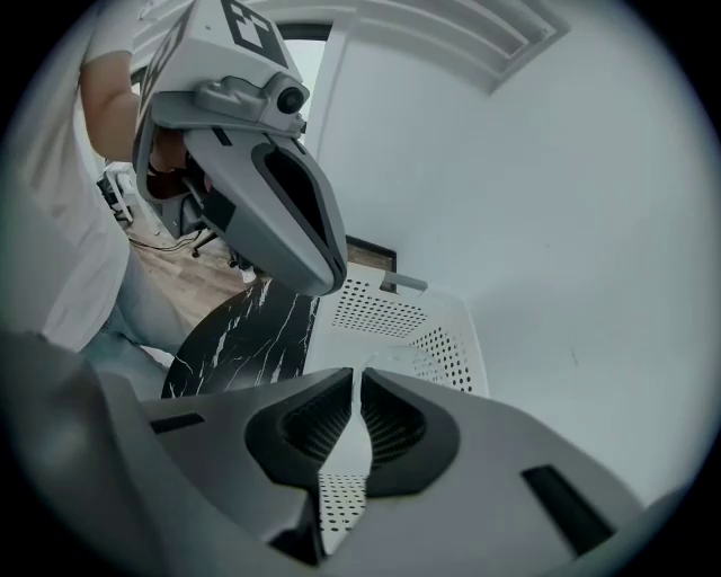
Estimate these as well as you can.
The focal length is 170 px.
How far from point x=518, y=319 is point x=350, y=185, in millimeters? Number only.
Answer: 1395
Is the distance from the camera to point x=518, y=319 smaller than the distance from the camera to point x=217, y=360? Reply YES or NO.
Answer: NO
What's the distance to point x=268, y=231 from the camera position, in millimeters? Number only.
Answer: 66
How far does the camera sit from point x=500, y=314, in millimeters? Number only.
Answer: 435
Which has more distance from the camera: point x=350, y=185 or point x=451, y=246?
Answer: point x=350, y=185
Depth estimate for point x=257, y=308, please. Use millimeters. Number only.
Answer: 387
What distance is there between point x=257, y=308 and point x=268, y=231, in millimeters? Number only.
Answer: 397
